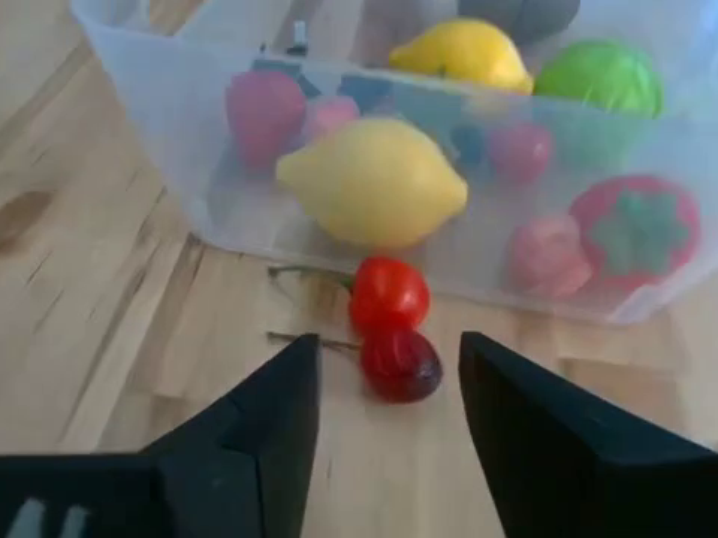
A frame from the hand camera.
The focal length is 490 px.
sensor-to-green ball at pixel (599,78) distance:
0.191 metres
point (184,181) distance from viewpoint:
0.143 metres
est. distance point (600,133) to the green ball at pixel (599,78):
0.103 metres
